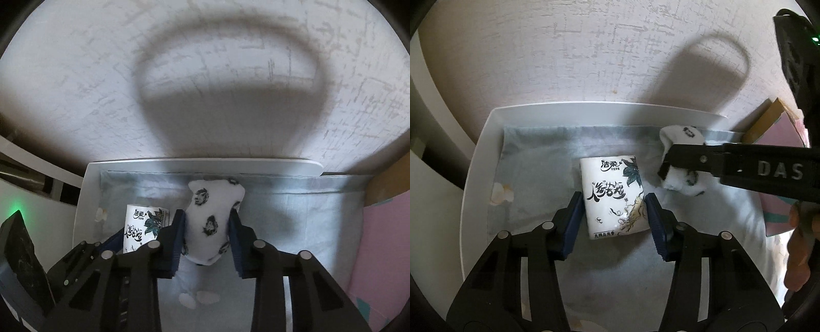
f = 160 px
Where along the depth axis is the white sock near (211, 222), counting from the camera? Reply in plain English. Along the camera's viewing axis, the white sock near (211, 222) is 11.1 centimeters out.
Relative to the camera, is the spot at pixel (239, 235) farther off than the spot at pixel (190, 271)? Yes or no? no
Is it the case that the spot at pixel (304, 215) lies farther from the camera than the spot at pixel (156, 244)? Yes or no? yes
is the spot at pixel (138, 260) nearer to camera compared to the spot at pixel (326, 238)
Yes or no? yes
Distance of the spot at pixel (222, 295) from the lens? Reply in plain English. The camera's distance to the spot at pixel (222, 295) comes out to 12.3 centimeters.
